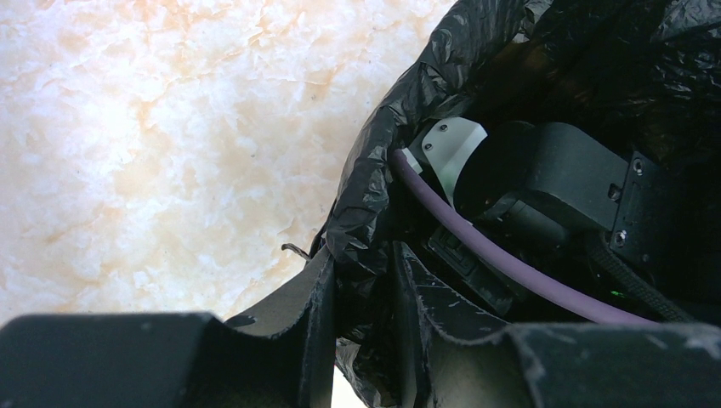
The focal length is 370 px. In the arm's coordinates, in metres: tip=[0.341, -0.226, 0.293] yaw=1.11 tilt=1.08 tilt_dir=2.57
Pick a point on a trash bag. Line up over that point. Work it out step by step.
Trash bag: at (599, 65)
Going straight down, the gripper lands at: (366, 251)
Offset right in the image ≈ 0.162 m
Offset up in the image ≈ 0.125 m
Image right, in the arm's axes = (cos(yaw), sin(yaw)) = (cos(1.11), sin(1.11)) = (0.445, 0.896)
Image up, in the arm's axes = (-sin(yaw), cos(yaw)) = (-0.896, 0.445)
Move = offset right × image right + offset up × image up = 0.162 × (0.445, 0.896) + 0.125 × (-0.896, 0.445) = (-0.040, 0.201) m
Goal = tip + move = (0.341, -0.226) + (-0.040, 0.201) = (0.301, -0.025) m
Length of the move = √((-0.040)² + 0.201²) = 0.205 m
Lined up before moving (within 0.02 m)? 0.205 ≥ 0.02, so no
